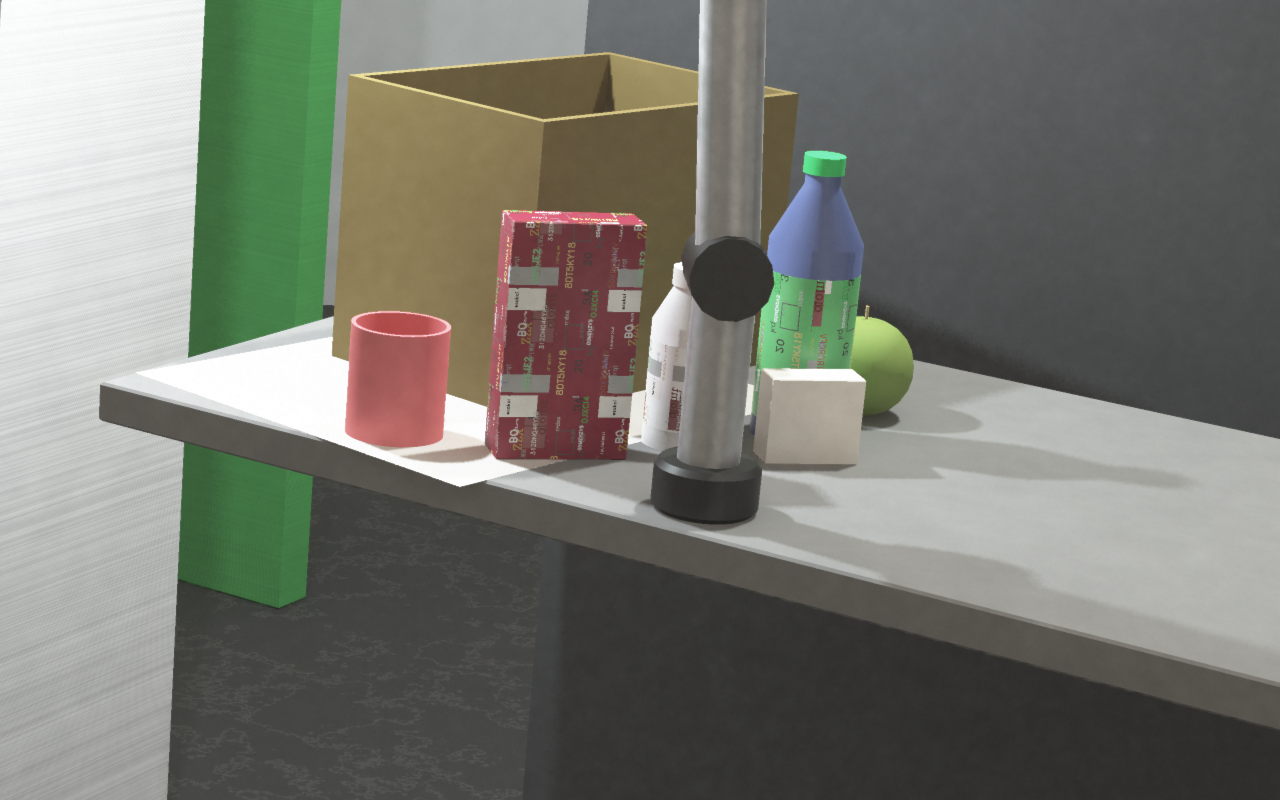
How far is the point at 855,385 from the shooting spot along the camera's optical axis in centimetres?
204.9

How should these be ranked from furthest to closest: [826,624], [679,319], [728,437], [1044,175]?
1. [826,624]
2. [1044,175]
3. [679,319]
4. [728,437]

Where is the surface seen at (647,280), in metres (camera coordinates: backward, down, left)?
(-2.183, -0.091, -0.006)

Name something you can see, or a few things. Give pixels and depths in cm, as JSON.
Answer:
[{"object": "box", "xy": [809, 416], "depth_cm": 204.6}]

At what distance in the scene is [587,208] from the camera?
210.9 cm

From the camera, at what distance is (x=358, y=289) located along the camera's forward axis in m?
2.20

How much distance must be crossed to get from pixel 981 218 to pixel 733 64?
2.287 ft

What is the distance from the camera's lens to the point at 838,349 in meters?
2.09

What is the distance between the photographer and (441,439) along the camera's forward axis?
6.679ft

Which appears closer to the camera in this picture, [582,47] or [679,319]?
[679,319]

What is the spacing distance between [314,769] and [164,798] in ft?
1.06

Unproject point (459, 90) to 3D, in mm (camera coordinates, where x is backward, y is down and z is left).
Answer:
(-2257, -243, 142)

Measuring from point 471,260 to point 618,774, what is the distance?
0.82m

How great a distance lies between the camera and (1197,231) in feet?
7.85

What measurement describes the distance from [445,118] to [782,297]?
0.28 m

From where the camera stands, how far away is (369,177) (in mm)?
2172

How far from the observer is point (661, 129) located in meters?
2.15

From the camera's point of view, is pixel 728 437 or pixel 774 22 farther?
pixel 774 22
